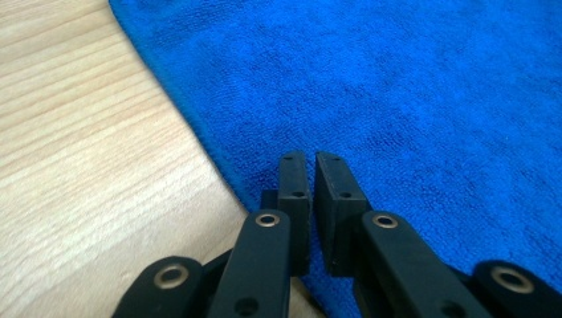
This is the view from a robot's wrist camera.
Input: How far back from the lens is the surface at (329, 65) (cm)?
Output: 15.9 cm.
Input: depth of the surface at (296, 68)
[cm]
Output: 15.0 cm.
Input: What's the depth of the surface at (69, 72) in this frame (cm)?
Output: 13.7 cm.
Input: whats closer to the camera the surface at (407, 184) or the surface at (330, 54)
Output: The surface at (407, 184).
